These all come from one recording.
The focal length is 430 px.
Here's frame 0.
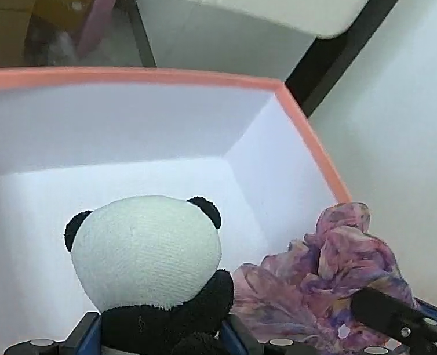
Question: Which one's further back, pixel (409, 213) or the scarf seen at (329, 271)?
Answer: Pixel (409, 213).

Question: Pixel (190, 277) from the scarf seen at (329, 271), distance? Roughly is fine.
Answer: Looks like 121 millimetres.

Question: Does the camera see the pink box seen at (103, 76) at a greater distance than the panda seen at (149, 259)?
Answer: yes

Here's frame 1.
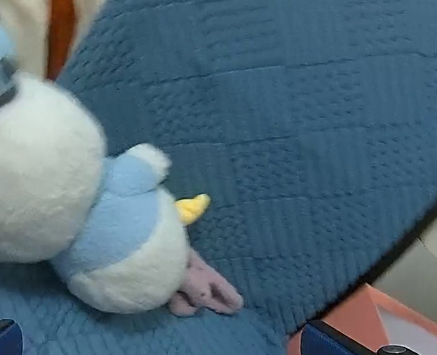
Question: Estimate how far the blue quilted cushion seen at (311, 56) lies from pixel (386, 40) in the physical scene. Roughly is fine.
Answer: It comes to 73 millimetres.

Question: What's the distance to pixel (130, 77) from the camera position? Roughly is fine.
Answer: About 379 millimetres from the camera.

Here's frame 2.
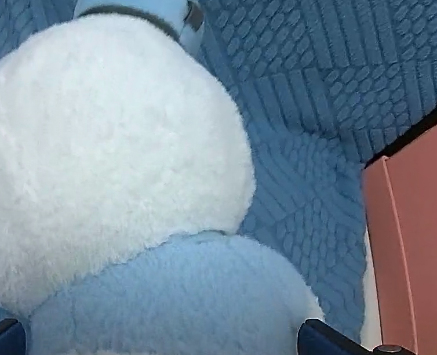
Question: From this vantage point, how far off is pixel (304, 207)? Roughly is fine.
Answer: Looks like 328 millimetres.

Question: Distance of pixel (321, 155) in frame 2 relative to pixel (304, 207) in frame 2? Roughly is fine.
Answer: ~62 millimetres

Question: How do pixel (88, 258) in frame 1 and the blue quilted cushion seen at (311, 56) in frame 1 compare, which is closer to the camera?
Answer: Looks like pixel (88, 258) in frame 1.

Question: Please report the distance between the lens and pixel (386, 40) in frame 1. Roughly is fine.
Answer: It's 358 millimetres away.

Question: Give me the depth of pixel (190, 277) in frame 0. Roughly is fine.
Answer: About 127 millimetres from the camera.

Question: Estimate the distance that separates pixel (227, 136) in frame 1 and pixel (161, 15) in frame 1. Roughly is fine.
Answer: 126 millimetres or so.

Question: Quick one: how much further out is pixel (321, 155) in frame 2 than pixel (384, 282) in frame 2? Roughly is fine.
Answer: It's 52 millimetres deeper.

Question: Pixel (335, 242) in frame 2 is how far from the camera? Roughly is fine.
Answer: I'd say 325 millimetres.

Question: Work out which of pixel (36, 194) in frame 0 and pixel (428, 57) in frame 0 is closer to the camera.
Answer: Closer: pixel (36, 194) in frame 0

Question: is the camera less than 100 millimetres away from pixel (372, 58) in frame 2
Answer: no

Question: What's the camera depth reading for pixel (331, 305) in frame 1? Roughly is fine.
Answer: Roughly 470 millimetres from the viewpoint.

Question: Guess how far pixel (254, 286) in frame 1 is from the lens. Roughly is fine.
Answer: It's 470 millimetres away.

